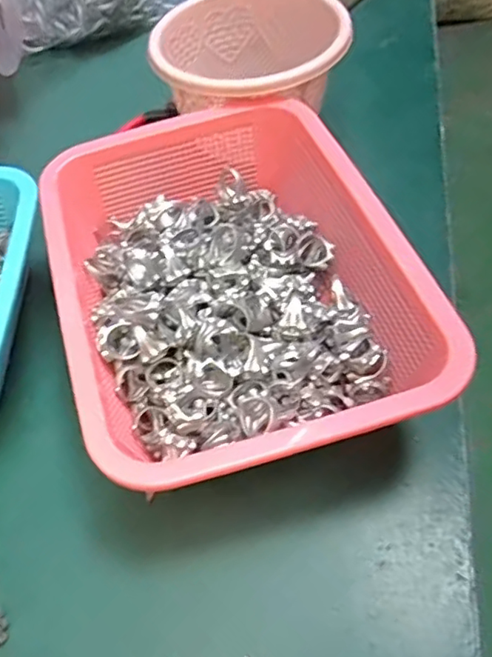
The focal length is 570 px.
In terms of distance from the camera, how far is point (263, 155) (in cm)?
43.4

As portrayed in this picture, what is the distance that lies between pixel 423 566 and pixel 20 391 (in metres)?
0.262

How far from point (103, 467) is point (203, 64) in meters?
0.391

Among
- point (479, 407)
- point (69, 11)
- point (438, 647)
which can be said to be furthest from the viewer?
point (479, 407)

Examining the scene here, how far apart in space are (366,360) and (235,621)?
157 millimetres

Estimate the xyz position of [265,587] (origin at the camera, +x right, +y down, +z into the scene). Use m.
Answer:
(0.010, 0.134, 0.286)

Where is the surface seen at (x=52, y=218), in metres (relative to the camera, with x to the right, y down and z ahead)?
(-0.124, -0.070, 0.356)

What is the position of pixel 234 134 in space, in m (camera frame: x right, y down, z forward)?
(-0.010, -0.139, 0.427)

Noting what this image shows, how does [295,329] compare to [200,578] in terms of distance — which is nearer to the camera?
[200,578]

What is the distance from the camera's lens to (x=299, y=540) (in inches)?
11.84

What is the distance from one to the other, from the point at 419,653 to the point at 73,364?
8.73 inches

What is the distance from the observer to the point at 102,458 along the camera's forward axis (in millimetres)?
253

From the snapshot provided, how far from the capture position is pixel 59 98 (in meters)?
0.602

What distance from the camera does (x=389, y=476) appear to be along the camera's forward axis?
1.064 feet

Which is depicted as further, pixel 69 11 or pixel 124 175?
pixel 69 11

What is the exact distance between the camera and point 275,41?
1.740 feet

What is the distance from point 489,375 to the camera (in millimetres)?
1260

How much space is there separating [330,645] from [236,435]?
11.2 cm

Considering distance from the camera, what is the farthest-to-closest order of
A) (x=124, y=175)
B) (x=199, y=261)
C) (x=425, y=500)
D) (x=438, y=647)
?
(x=124, y=175), (x=199, y=261), (x=425, y=500), (x=438, y=647)

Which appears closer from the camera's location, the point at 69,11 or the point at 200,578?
the point at 200,578

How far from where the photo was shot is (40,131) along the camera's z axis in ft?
1.871

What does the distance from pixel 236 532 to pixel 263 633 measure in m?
0.051

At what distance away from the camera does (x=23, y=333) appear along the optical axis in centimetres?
38.3
